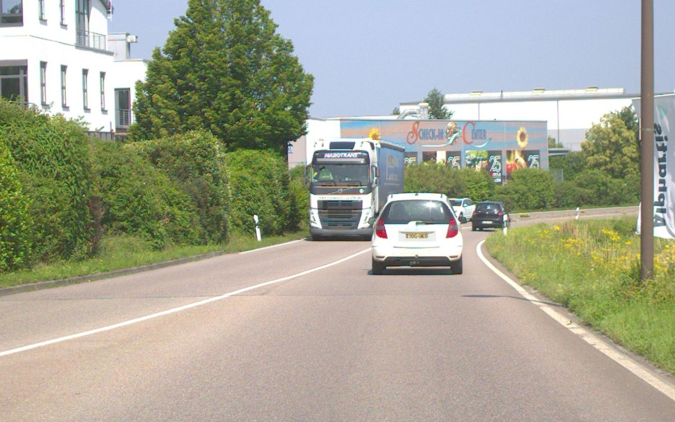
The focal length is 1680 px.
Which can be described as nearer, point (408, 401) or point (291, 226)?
point (408, 401)

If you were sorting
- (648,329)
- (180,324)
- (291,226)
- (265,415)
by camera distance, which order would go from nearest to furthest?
(265,415) → (648,329) → (180,324) → (291,226)

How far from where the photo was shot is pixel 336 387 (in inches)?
505

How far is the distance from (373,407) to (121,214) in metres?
32.3

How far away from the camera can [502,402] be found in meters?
12.0

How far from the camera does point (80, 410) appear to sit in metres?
11.3

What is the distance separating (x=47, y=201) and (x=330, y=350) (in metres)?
16.8

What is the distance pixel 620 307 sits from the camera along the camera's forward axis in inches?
725

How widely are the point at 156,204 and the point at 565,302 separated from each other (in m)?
21.2

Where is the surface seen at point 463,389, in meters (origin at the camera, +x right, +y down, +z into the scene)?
(0.95, 1.34, 12.70)

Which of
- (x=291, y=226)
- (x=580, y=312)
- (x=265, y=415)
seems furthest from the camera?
(x=291, y=226)

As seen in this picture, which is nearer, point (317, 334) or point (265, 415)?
point (265, 415)

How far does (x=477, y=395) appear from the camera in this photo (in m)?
12.3

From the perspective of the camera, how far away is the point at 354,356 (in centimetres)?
1556

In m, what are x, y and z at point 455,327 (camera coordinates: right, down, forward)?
(1.33, 1.30, 18.85)

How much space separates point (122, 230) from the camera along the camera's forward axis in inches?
1698

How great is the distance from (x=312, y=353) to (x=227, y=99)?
5191 cm

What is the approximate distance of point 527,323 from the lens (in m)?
19.3

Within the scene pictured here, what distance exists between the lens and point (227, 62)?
66.8 m

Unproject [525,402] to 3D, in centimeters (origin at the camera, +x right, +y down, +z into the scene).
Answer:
(134, 135, 1200)

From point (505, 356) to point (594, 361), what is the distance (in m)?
0.94

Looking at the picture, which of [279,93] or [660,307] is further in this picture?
[279,93]

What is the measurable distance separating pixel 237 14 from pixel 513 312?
51.3m
